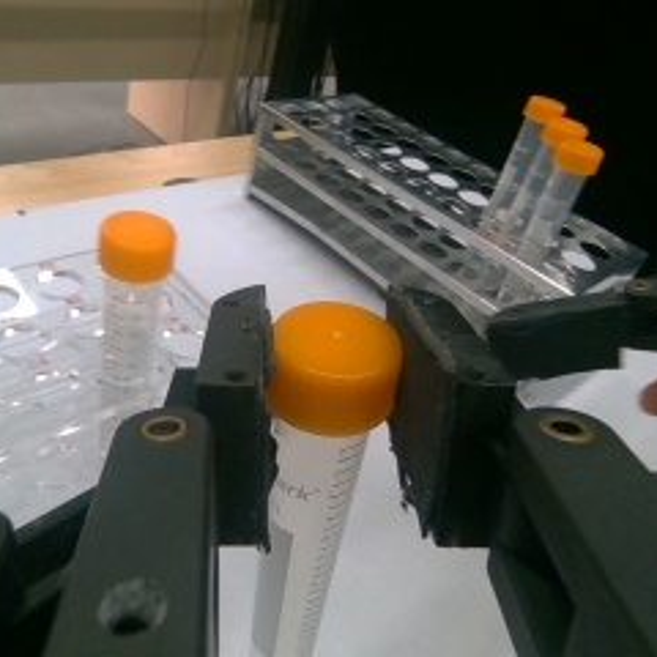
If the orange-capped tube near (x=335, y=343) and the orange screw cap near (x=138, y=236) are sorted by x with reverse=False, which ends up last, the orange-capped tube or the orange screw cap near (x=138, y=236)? The orange-capped tube.
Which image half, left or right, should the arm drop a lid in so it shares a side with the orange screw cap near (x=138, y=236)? Left.
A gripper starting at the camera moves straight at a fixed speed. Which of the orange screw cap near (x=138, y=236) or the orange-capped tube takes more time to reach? The orange screw cap.
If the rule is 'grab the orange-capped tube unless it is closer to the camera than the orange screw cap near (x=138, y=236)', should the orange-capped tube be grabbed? No.
